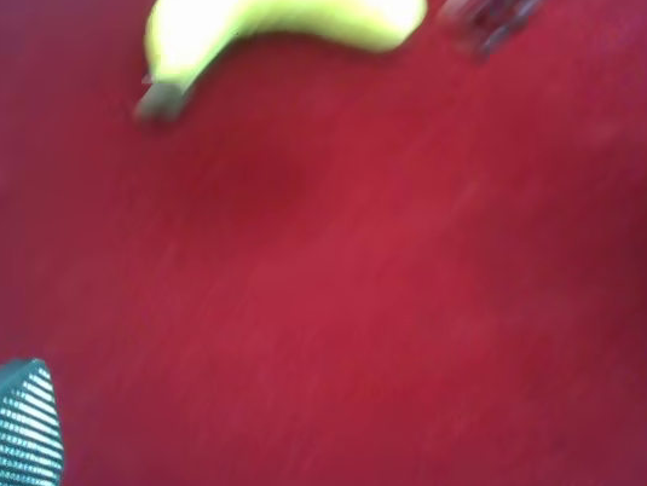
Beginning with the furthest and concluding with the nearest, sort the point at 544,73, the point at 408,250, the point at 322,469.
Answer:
the point at 544,73 → the point at 408,250 → the point at 322,469

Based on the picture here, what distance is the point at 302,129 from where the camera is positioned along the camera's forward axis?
461 mm

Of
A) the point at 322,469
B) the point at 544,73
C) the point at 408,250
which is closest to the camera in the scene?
the point at 322,469

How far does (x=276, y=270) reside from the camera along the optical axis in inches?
16.27

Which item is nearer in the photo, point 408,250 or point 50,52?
point 408,250

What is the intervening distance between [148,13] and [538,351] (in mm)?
336

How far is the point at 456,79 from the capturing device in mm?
482

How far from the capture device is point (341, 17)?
1.546 feet

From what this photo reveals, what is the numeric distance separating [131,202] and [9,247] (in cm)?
7.0

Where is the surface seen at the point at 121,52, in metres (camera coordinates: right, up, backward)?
(-0.132, 0.125, -0.488)

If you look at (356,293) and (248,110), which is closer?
(356,293)

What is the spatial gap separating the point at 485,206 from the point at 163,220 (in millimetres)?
189

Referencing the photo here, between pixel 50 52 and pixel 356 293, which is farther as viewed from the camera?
pixel 50 52

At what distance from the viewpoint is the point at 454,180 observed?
0.444m

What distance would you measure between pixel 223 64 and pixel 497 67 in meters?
0.182

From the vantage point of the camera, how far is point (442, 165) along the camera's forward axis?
0.449 meters

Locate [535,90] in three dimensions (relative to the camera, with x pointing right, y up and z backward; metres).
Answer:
(0.138, 0.100, -0.479)

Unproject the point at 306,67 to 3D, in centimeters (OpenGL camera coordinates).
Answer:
(-1.1, 11.6, -48.5)

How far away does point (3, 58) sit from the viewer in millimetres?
484

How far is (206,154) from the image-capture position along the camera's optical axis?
45.1 cm

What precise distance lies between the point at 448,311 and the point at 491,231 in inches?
2.31

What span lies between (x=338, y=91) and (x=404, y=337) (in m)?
0.173

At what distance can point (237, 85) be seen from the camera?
0.477 m
